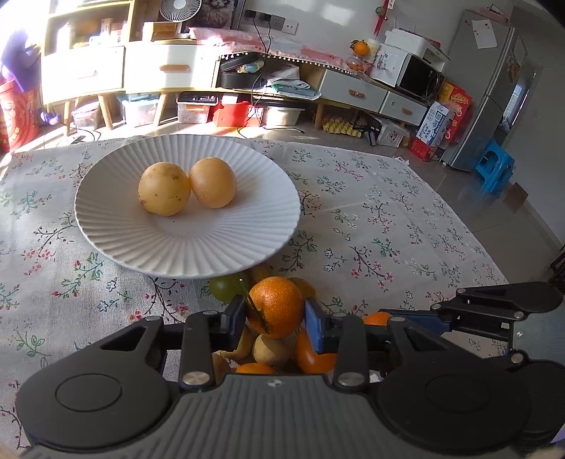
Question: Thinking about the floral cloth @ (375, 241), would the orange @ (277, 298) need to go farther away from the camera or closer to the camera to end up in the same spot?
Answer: farther

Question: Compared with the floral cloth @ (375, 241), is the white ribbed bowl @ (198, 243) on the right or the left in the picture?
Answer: left

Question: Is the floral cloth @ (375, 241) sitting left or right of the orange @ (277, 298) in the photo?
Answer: right

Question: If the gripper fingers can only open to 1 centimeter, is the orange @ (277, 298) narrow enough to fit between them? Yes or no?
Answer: No.

